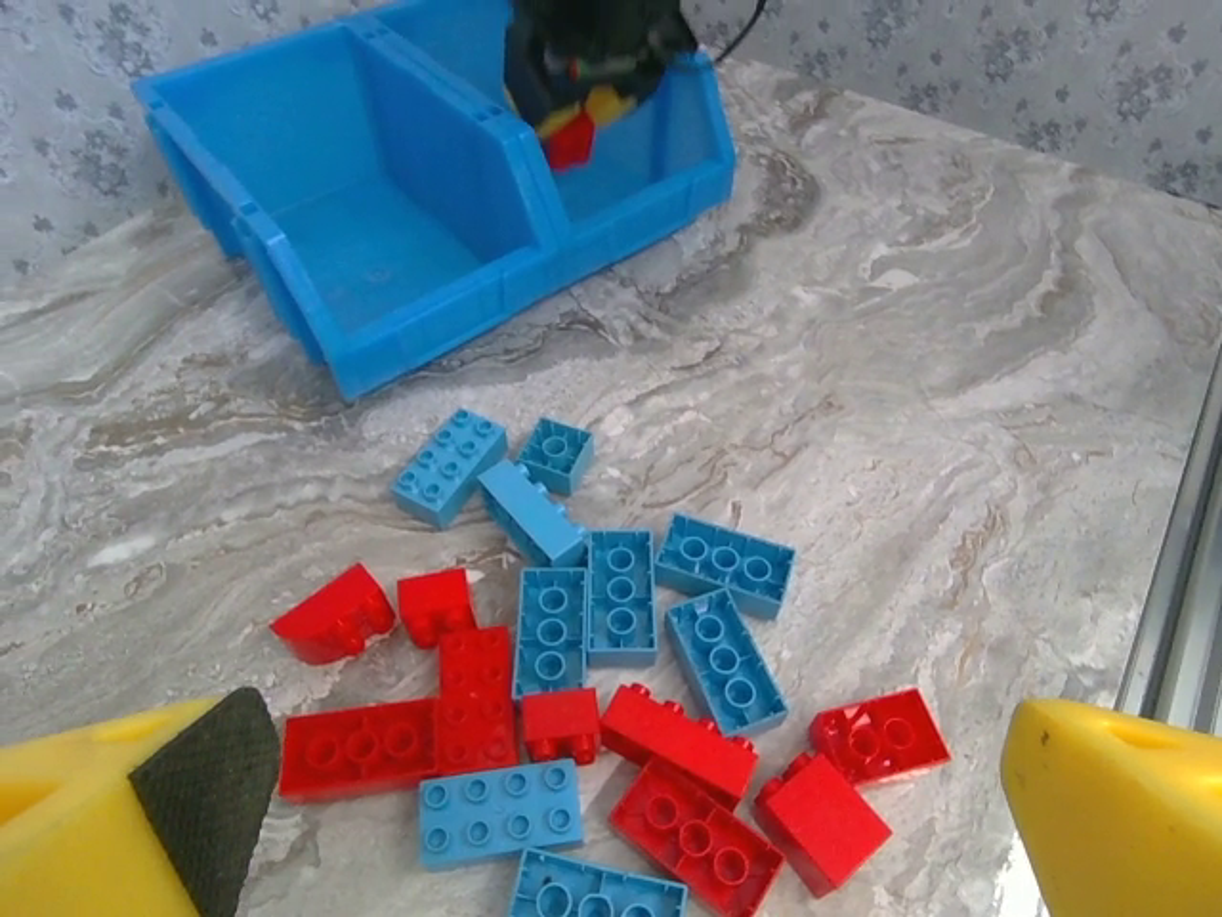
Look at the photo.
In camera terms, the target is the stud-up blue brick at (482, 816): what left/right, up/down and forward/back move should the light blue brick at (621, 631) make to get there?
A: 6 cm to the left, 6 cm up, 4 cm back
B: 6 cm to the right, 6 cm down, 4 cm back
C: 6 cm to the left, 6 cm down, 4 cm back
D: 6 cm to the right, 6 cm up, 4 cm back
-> C
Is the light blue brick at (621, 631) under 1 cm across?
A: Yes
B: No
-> B
